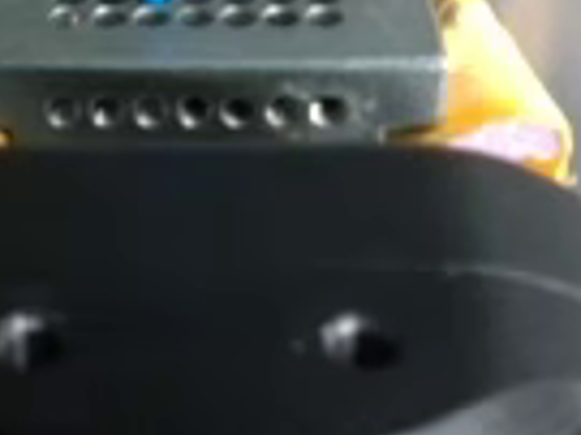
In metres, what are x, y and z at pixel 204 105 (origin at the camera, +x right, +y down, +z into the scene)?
(-0.008, -0.010, 0.116)

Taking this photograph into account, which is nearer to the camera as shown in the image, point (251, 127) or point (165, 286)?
point (165, 286)

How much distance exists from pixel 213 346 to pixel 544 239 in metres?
0.024

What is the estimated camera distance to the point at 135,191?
3.30 inches

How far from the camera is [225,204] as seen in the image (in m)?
0.083

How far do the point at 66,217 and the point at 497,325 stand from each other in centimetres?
2.7

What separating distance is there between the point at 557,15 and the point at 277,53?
9.5 centimetres

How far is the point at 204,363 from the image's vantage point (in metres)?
0.072

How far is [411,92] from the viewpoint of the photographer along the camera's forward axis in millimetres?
115

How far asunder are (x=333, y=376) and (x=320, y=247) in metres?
0.011

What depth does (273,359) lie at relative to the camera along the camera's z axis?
7.2cm

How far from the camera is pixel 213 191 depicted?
84 millimetres

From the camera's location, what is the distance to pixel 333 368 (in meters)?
0.072

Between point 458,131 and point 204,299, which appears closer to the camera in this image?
point 204,299

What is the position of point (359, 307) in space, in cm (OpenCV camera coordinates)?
(0.4, 0.5, 7.6)

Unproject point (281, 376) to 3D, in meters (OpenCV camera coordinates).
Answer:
(-0.001, 0.009, 0.071)

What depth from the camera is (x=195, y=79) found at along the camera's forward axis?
4.42 inches

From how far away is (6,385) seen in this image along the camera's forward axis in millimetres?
70

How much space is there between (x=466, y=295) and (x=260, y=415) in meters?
0.016
